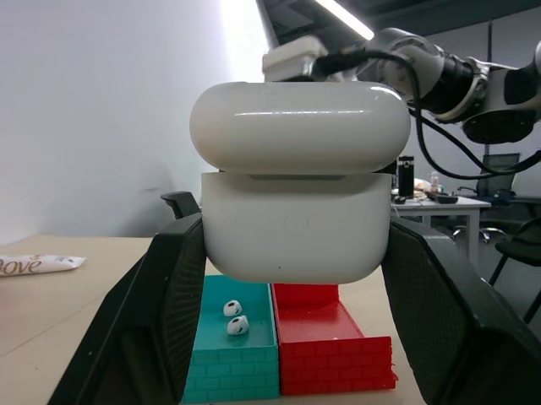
> Which is farther out, the surface at (233, 179) or the surface at (484, 106)?
[A] the surface at (233, 179) [B] the surface at (484, 106)
[B]
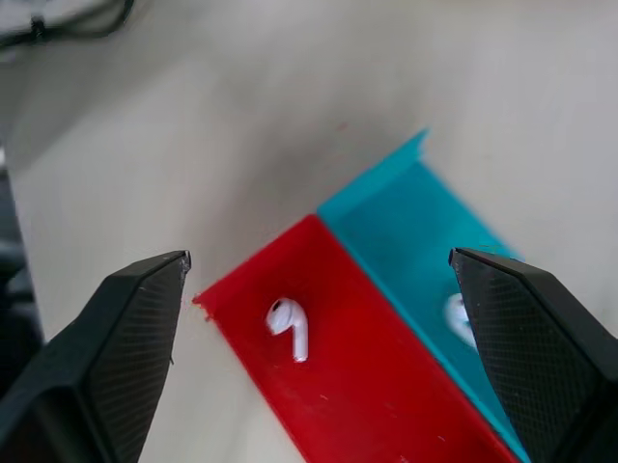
> Which is farther out, the surface at (312, 68) or the surface at (467, 309)?
[A] the surface at (312, 68) [B] the surface at (467, 309)
[A]
